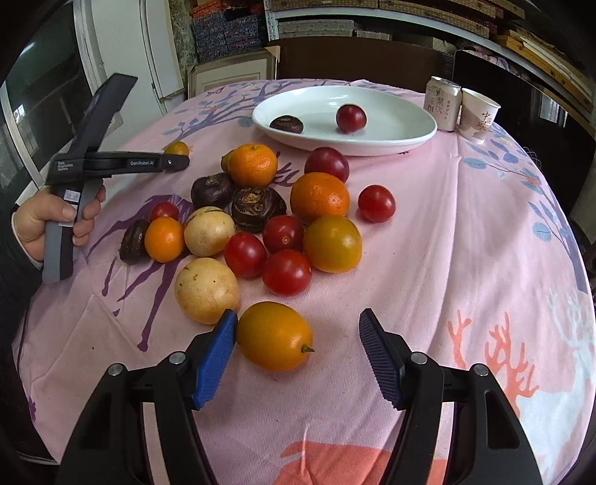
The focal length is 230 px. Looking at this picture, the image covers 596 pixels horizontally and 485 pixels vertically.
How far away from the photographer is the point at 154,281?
0.161 metres

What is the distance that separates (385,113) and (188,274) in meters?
0.364

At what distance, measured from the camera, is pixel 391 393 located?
0.068m

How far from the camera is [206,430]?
9.4 cm

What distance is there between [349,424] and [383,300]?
0.259 feet

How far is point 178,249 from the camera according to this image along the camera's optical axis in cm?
16.2

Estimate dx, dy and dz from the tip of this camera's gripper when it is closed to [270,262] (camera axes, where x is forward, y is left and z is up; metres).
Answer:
(0.007, 0.018, 0.032)

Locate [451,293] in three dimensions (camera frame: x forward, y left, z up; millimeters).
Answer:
(132, -105, -27)

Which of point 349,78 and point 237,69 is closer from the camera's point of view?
point 349,78

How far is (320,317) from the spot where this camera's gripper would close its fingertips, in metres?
0.014

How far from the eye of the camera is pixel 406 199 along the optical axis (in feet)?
0.630

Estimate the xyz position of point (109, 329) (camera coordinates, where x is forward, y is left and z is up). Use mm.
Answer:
(134, 157, -62)

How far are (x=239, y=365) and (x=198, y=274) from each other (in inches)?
2.29

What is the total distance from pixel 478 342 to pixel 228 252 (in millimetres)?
178

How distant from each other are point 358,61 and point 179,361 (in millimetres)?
1226

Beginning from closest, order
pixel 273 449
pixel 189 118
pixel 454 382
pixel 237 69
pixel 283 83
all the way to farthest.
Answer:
pixel 454 382 < pixel 273 449 < pixel 189 118 < pixel 283 83 < pixel 237 69

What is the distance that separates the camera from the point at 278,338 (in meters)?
0.101

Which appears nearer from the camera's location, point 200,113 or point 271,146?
point 271,146

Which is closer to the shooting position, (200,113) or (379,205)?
(379,205)

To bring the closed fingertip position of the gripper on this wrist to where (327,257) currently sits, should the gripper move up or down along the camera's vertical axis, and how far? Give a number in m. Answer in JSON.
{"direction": "up", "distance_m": 0.035}

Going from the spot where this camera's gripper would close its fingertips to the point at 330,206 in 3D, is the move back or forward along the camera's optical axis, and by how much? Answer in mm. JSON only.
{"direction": "forward", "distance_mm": 24}

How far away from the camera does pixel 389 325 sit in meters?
0.127

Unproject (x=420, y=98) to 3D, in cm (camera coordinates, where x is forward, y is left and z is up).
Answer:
(38.3, -27.7, 35.7)

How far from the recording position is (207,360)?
75 millimetres

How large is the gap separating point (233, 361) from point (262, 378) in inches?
0.80

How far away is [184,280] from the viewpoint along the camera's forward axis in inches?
4.85

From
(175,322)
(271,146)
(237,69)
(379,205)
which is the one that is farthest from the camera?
(237,69)
